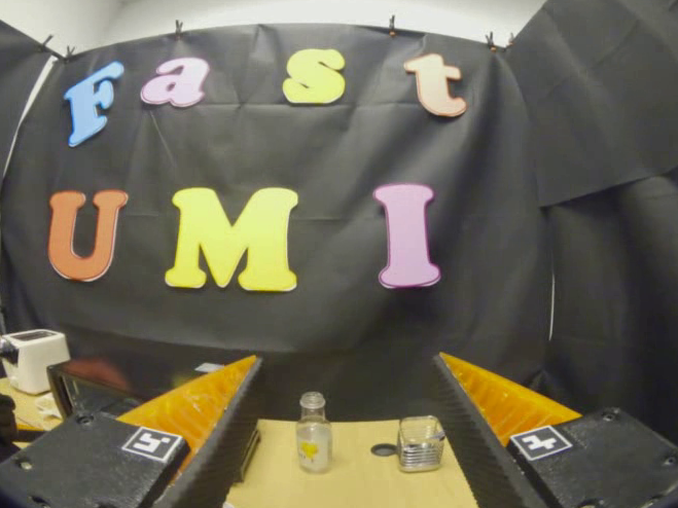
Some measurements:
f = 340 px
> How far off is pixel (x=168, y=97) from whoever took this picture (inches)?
33.3 inches.
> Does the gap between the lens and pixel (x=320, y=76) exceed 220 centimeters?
No.
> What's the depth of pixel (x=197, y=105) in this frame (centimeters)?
86.3 centimeters.
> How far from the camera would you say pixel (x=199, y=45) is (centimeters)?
88.2 centimeters.
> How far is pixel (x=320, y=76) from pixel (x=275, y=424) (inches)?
44.1 inches.
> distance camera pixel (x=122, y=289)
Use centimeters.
77.1 centimeters.
